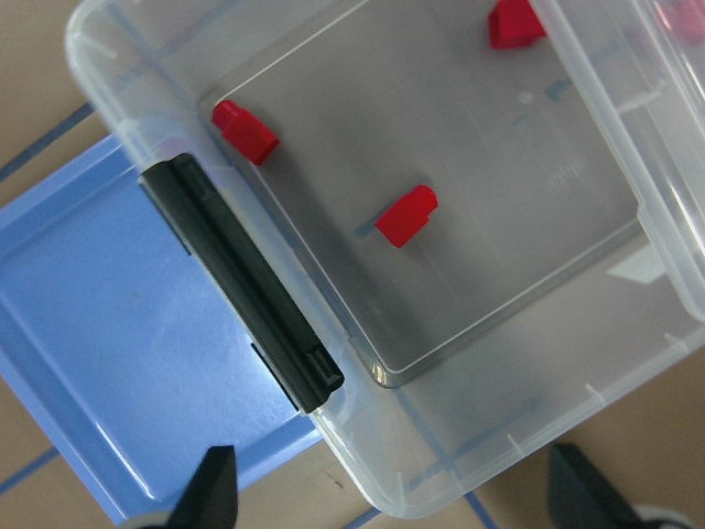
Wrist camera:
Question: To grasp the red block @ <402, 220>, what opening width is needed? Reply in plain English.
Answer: To fit around the red block @ <402, 220>, the fingers should spread 3.1 cm.

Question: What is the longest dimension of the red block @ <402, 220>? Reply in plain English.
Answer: Measured along its longest side, the red block @ <402, 220> is about 5.8 cm.

